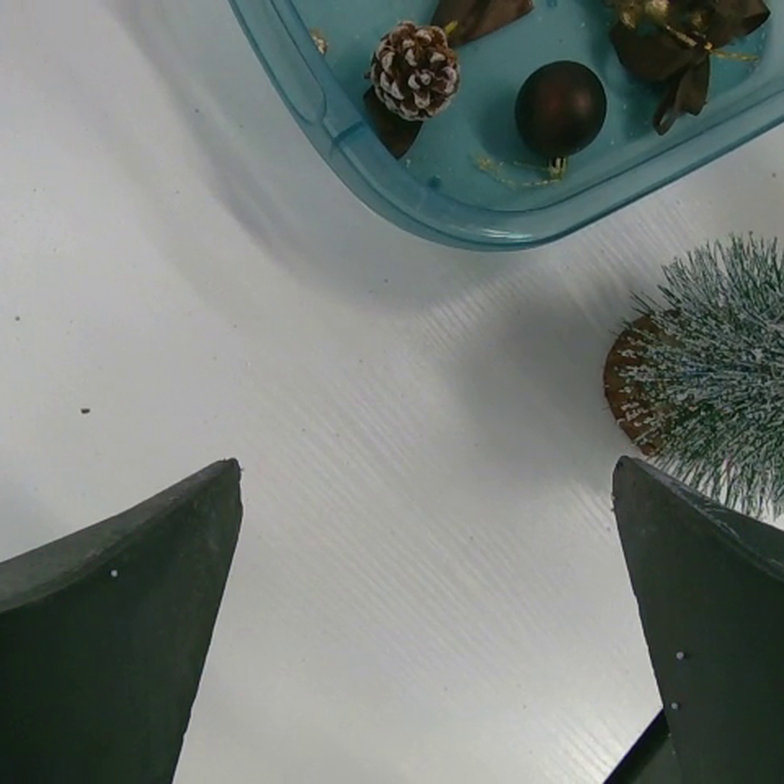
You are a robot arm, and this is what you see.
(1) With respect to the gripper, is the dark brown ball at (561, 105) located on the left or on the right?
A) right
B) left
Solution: A
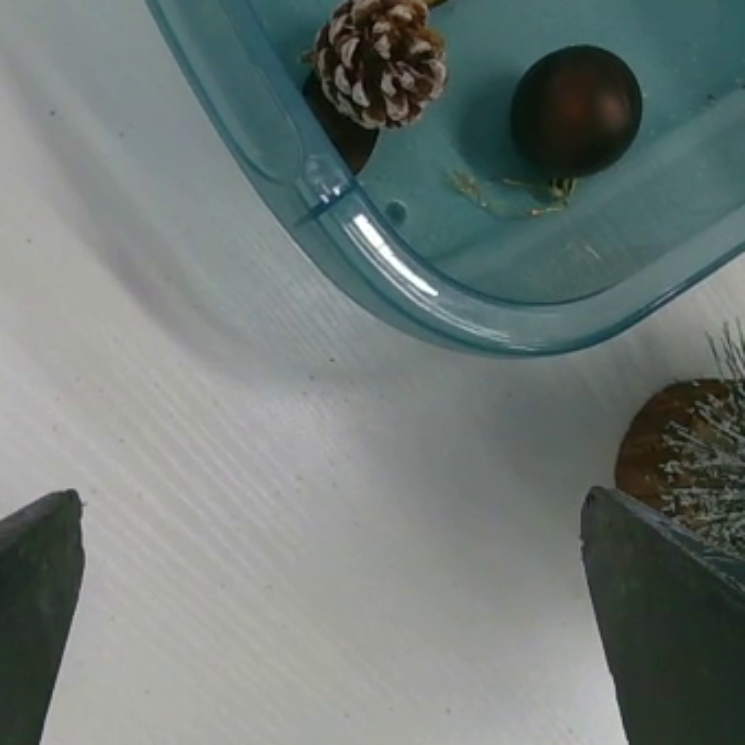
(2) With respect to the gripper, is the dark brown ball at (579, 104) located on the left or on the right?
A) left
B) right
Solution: B
